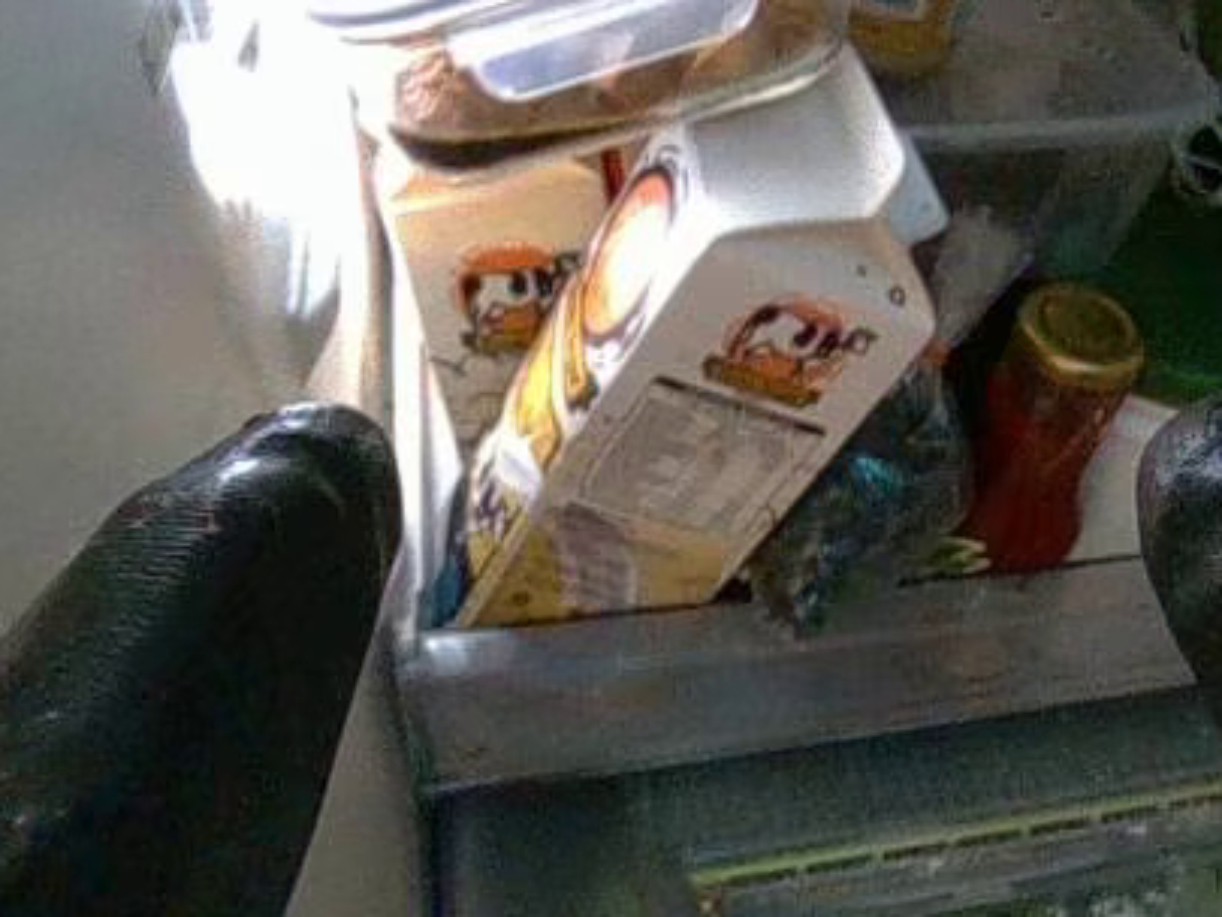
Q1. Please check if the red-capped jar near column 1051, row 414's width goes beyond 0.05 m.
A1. no

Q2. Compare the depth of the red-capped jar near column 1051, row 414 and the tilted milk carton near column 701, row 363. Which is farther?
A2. red-capped jar

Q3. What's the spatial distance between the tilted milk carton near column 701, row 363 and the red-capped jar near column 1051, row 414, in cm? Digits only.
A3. 12

